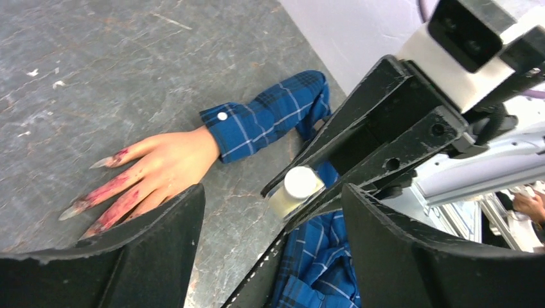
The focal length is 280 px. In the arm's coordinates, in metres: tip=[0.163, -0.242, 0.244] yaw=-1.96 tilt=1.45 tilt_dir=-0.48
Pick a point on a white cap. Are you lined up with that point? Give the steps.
White cap: at (299, 179)
Going straight down, the gripper lands at: (151, 256)
Offset right in the image ~ 0.021 m
Offset up in the image ~ 0.012 m
Image right, in the arm's axes = (cos(yaw), sin(yaw)) = (cos(-1.96), sin(-1.96)) = (-0.379, -0.925)
Image up, in the arm's axes = (-sin(yaw), cos(yaw)) = (0.925, -0.379)
Move = offset right * image right + offset up * image up = 0.021 * (-0.379, -0.925) + 0.012 * (0.925, -0.379) = (0.003, -0.024) m
Target = tip + move = (0.163, -0.242) + (0.003, -0.024) = (0.166, -0.266) m
Length of the move = sqrt(0.003**2 + (-0.024)**2) = 0.024 m
Lined up (within 0.02 m)? 0.024 >= 0.02, so no
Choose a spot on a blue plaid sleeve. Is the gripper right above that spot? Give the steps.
Blue plaid sleeve: at (247, 126)
Going straight down, the gripper lands at: (151, 256)
Offset right in the image ~ 0.083 m
Offset up in the image ~ 0.185 m
Image right, in the arm's axes = (cos(yaw), sin(yaw)) = (cos(-1.96), sin(-1.96)) = (-0.379, -0.925)
Image up, in the arm's axes = (-sin(yaw), cos(yaw)) = (0.925, -0.379)
Move = offset right * image right + offset up * image up = 0.083 * (-0.379, -0.925) + 0.185 * (0.925, -0.379) = (0.140, -0.147) m
Target = tip + move = (0.163, -0.242) + (0.140, -0.147) = (0.303, -0.389) m
Length of the move = sqrt(0.140**2 + (-0.147)**2) = 0.203 m
Lined up (within 0.02 m)? 0.203 >= 0.02, so no
